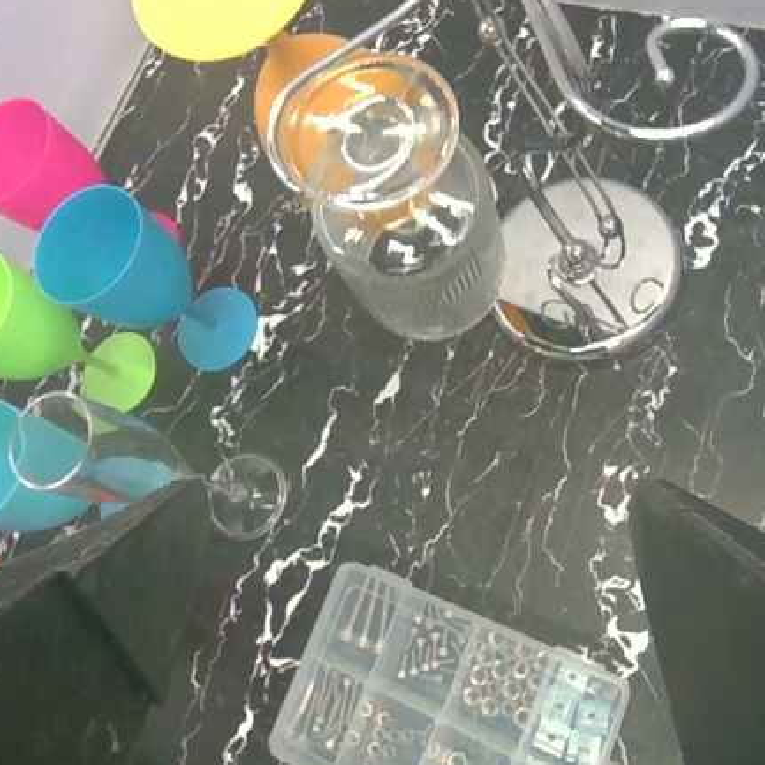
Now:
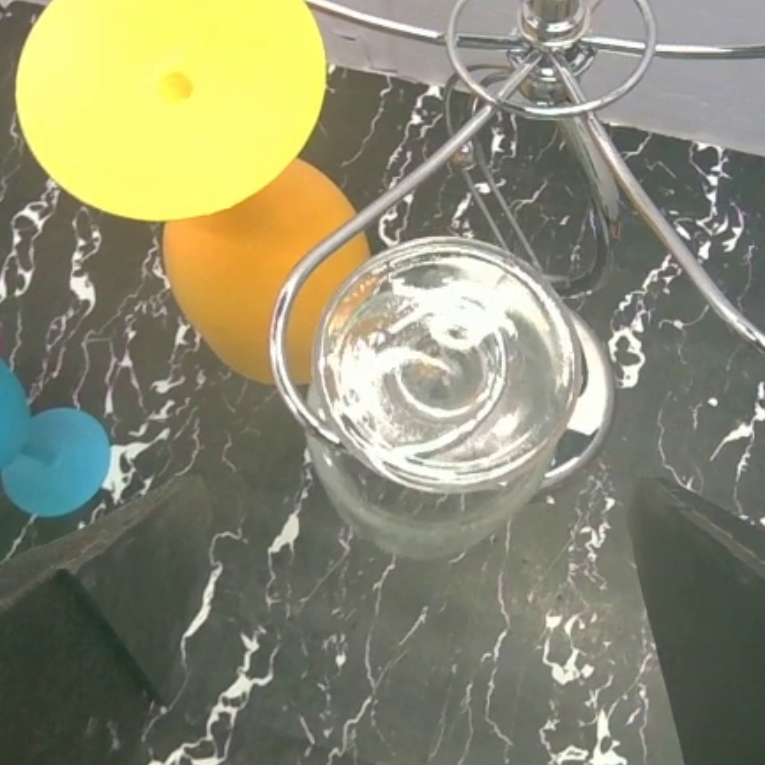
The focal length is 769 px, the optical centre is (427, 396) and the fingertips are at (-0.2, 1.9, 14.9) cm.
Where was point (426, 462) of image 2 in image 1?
[354, 199]
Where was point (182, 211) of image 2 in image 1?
[229, 51]
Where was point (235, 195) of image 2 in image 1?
[257, 37]
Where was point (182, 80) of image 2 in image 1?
out of view
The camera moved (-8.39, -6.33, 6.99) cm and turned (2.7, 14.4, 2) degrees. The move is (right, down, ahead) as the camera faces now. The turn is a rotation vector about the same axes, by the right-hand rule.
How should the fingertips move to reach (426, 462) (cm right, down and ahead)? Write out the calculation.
Same point in image 1: (354, 199)
Lens distortion: small
Corrected for the turn = (354, 199) rotated by (-2.7, -14.4, -2) degrees = (145, 233)
Shift in x = 145 − 426 = -281 px
Pixels from centre = 145 − 427 = -282 px
Depth = (focal length × move right − pixels from centre × move ahead) ÷ shift = (769 × (-8.39) − (-282) × 6.99) ÷ (-281) = (-6451.91 − (-1971.18)) ÷ (-281) = -4480.73 ÷ (-281) = 15.9 cm
Right of the camera = (x − centre x) × depth ÷ focal length = (426 − 427) × 15.9 ÷ 769 = 0.0 cm
Down from the camera = (y − centre y) × depth ÷ focal length = (462 − 396) × 15.9 ÷ 769 = 1.4 cm
From the fingertips = (right, down, depth) − fingertips = (0.0, 1.4, 15.9) − (-0.2, 1.9, 14.9) = (0.2, -0.5, 1.0) cm
Would the fingertips close on that exact spot? maybe
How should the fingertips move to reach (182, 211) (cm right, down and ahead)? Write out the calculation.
Same point in image 1: (229, 51)
Lens distortion: small
Corrected for the turn = (229, 51) rotated by (-2.7, -14.4, -2) degrees = (-3, 71)
Shift in x = -3 − 182 = -185 px
Pixels from centre = -3 − 427 = -430 px
Depth = (focal length × move right − pixels from centre × move ahead) ÷ shift = (769 × (-8.39) − (-430) × 6.99) ÷ (-185) = (-6451.91 − (-3005.7)) ÷ (-185) = -3446.21 ÷ (-185) = 18.6 cm
Right of the camera = (x − centre x) × depth ÷ focal length = (182 − 427) × 18.6 ÷ 769 = -5.9 cm
Down from the camera = (y − centre y) × depth ÷ focal length = (211 − 396) × 18.6 ÷ 769 = -4.5 cm
From the fingertips = (right, down, depth) − fingertips = (-5.9, -4.5, 18.6) − (-0.2, 1.9, 14.9) = (-5.7, -6.4, 3.7) cm
Would the fingertips close on that exact spot? no
